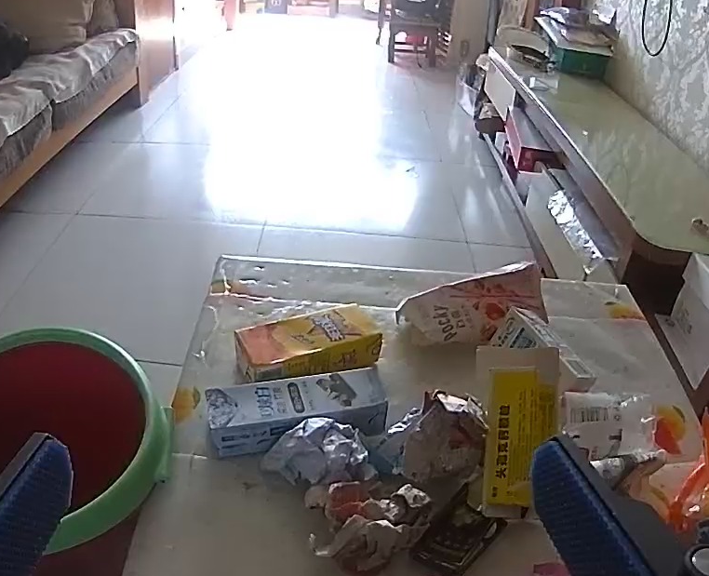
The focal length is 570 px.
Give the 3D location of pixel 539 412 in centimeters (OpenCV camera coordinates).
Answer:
(14.6, 9.7, 42.6)

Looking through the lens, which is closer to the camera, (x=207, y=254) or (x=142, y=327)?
(x=142, y=327)

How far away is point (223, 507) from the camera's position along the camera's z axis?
1.356 feet

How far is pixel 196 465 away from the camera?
0.441 meters

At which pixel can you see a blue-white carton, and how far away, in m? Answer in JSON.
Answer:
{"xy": [298, 407], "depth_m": 0.462}

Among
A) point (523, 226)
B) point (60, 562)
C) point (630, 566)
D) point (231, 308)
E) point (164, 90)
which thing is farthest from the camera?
point (164, 90)

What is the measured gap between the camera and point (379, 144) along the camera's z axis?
87.90 inches

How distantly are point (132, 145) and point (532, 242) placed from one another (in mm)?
1505

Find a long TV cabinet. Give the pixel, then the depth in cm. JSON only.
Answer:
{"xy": [609, 151], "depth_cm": 129.7}

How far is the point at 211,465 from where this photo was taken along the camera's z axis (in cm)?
44.3

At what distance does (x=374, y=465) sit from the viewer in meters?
0.450

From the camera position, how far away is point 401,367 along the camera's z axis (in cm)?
56.5

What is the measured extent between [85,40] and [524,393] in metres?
2.193

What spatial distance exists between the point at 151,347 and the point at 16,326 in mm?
352

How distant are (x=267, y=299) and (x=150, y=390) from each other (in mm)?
206

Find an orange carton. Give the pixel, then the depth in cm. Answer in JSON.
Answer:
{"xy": [307, 341], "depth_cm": 52.9}

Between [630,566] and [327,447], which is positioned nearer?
[630,566]

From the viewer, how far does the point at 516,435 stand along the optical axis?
0.415 m

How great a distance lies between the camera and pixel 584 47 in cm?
185.4

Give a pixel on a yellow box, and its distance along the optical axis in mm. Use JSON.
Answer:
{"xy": [521, 439], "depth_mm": 412}

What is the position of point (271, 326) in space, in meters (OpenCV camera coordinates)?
(-0.079, 0.037, 0.544)
